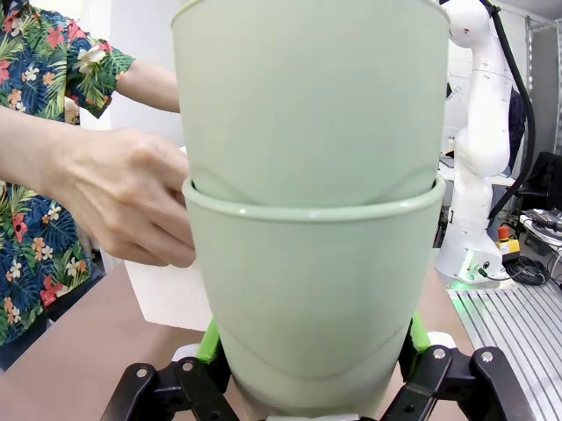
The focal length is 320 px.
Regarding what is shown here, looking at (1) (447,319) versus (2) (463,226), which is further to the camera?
(2) (463,226)

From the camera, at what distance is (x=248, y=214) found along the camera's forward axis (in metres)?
0.068

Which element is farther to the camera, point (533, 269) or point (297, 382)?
point (533, 269)

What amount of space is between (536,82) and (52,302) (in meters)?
4.190

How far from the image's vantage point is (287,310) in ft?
0.248

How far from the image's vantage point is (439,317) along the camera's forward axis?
1.384ft

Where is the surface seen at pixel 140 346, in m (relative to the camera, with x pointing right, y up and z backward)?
(-0.184, -0.171, -0.364)

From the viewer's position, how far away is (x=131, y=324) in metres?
0.402

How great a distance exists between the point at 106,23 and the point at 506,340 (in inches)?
91.91

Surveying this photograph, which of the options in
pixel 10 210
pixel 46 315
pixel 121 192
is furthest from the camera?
pixel 46 315

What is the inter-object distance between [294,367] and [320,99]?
2.83 inches

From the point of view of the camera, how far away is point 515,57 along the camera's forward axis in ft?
8.478

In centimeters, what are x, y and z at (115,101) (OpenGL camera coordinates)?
(-103.9, 71.3, -171.5)

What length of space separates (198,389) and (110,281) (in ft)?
1.671

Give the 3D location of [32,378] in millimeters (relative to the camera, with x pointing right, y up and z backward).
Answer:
(-314, -205, -271)

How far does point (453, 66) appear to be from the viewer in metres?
2.774

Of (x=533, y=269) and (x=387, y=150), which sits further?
(x=533, y=269)

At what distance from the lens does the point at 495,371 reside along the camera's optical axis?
75 millimetres

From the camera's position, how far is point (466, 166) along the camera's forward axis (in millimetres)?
685

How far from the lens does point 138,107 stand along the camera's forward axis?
1962mm

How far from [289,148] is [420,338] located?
0.284ft

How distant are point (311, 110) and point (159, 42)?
8.656ft

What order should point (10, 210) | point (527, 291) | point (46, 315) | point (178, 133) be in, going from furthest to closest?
point (178, 133), point (527, 291), point (46, 315), point (10, 210)
